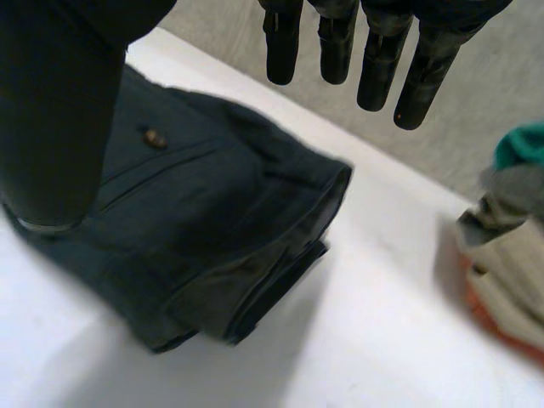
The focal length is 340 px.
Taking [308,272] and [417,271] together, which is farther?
[417,271]

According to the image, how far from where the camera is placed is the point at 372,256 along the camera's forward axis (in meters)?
0.33

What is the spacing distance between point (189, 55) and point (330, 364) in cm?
62.7

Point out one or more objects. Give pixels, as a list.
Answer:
- small brown button [154, 137]

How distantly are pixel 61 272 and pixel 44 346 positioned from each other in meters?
0.04

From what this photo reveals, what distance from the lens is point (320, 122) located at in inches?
26.75

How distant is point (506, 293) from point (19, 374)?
0.33m

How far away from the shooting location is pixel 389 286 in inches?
11.93

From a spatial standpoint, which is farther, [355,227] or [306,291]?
[355,227]

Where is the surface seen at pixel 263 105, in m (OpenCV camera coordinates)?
(-0.011, -0.168, 0.588)

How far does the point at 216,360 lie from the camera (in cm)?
17.7

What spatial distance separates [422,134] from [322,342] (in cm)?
56.7

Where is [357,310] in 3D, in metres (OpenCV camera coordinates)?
(0.068, 0.084, 0.258)

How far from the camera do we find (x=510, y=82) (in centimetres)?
58.2

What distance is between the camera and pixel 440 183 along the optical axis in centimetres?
68.5

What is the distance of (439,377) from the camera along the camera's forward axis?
236mm

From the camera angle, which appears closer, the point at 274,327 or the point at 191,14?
the point at 274,327

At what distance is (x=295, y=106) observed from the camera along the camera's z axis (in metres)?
0.69
